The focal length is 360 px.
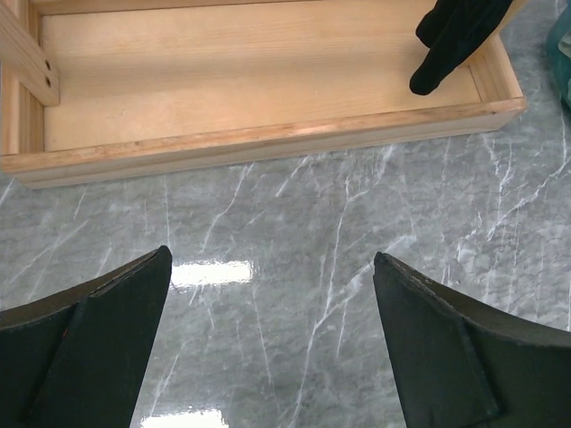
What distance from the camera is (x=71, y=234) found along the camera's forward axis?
0.370 m

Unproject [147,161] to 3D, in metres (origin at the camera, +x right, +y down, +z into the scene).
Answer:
(-0.142, -0.054, 0.365)

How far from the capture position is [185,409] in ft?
1.109

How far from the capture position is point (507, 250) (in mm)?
422

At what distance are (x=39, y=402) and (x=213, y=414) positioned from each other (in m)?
0.311

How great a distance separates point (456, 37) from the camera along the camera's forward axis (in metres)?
0.293

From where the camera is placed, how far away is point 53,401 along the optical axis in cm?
7.6

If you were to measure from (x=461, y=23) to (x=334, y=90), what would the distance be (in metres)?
0.184

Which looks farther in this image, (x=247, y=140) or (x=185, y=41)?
(x=185, y=41)

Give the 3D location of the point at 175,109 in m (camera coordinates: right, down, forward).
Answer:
(-0.130, -0.123, 0.417)

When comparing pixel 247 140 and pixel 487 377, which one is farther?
pixel 247 140

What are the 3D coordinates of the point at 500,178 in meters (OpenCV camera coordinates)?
(0.275, -0.045, 0.448)

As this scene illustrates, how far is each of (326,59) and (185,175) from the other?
0.235 meters

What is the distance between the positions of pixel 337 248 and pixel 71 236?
0.285m

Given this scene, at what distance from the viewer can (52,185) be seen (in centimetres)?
37.4

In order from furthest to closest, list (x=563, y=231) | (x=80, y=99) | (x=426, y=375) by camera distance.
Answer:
(x=563, y=231) → (x=80, y=99) → (x=426, y=375)

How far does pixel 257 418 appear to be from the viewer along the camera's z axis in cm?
34.3

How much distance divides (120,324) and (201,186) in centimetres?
30.5

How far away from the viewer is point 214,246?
0.383m

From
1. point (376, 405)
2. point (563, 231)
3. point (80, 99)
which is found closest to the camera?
point (376, 405)

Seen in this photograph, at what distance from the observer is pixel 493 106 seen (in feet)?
1.348

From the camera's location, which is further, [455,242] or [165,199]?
[455,242]

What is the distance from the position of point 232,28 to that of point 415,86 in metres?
0.247
